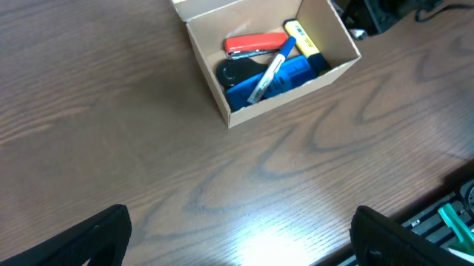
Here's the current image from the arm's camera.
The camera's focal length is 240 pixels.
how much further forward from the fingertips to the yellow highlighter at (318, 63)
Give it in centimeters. Approximately 32.0 cm.
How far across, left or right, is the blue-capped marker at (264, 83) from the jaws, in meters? Looks like 0.039 m to the right.
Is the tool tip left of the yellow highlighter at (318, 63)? Yes
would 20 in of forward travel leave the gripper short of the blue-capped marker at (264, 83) No
